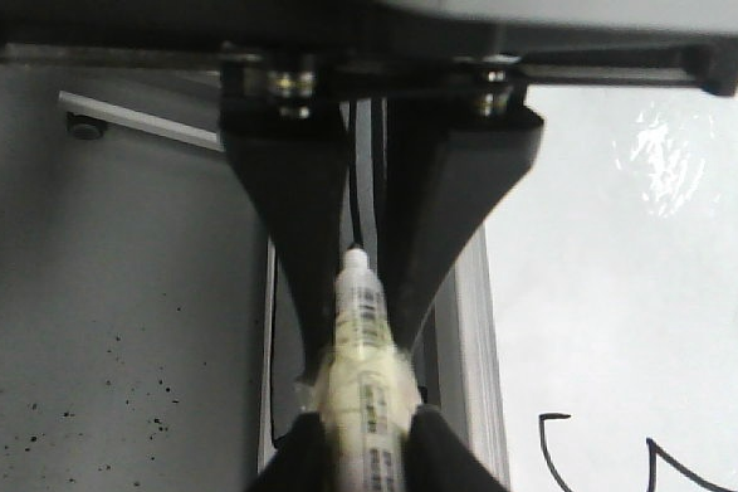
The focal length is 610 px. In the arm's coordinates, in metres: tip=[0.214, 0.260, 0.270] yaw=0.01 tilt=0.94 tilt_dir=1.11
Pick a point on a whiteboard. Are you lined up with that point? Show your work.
Whiteboard: pixel (627, 248)
Spot straight below the gripper: (375, 456)
Gap right in the image ≈ 0.195 m
Gap up in the image ≈ 0.128 m
Image right, in the arm's axes = (cos(yaw), sin(yaw)) = (cos(0.01), sin(0.01)) = (1.000, 0.010)
Image up, in the arm's axes = (-sin(yaw), cos(yaw)) = (-0.010, 1.000)
Move = gap right × image right + gap up × image up = 0.195 × (1.000, 0.010) + 0.128 × (-0.010, 1.000) = (0.194, 0.130) m
New position = tip + move = (0.214, 0.260) + (0.194, 0.130) = (0.408, 0.390) m
Length of the move = √(0.194² + 0.130²) = 0.234 m
Lined up (within 0.02 m)? 0.234 ≥ 0.02, so no
